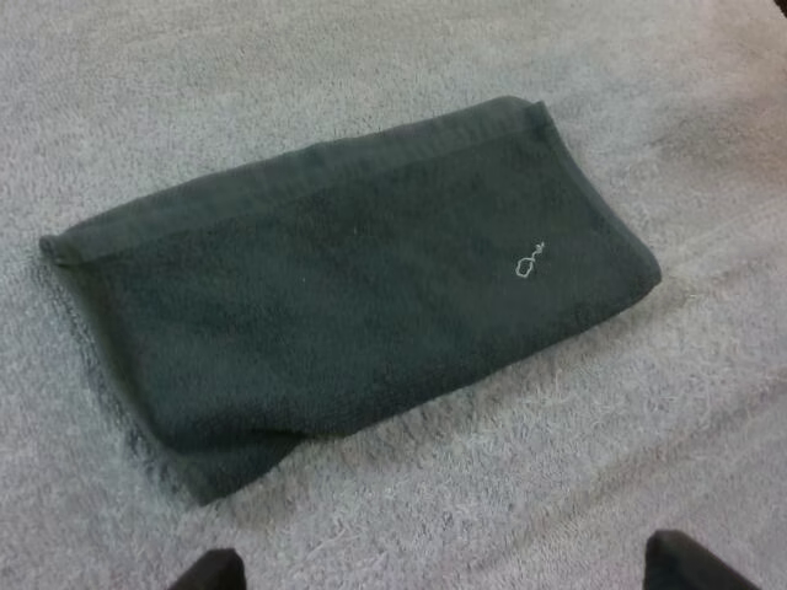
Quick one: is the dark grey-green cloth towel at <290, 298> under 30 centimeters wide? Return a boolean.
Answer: true
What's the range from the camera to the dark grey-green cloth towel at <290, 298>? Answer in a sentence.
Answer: From the viewpoint of this photo, the dark grey-green cloth towel at <290, 298> is 32.8 centimeters away.
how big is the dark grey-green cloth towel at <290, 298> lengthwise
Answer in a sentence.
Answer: The actual length of the dark grey-green cloth towel at <290, 298> is close to 25.3 centimeters.
